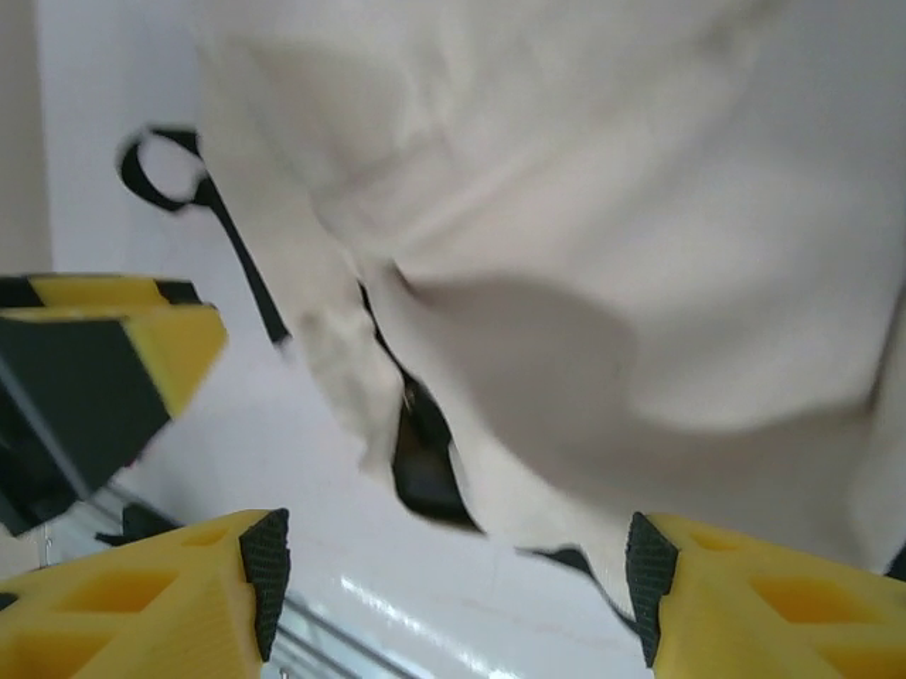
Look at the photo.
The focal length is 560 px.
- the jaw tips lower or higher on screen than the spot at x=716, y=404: lower
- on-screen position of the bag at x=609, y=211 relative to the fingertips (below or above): above
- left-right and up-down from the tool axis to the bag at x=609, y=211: 4.8 centimetres right / 2.9 centimetres up
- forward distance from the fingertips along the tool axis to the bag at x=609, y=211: 10.7 centimetres
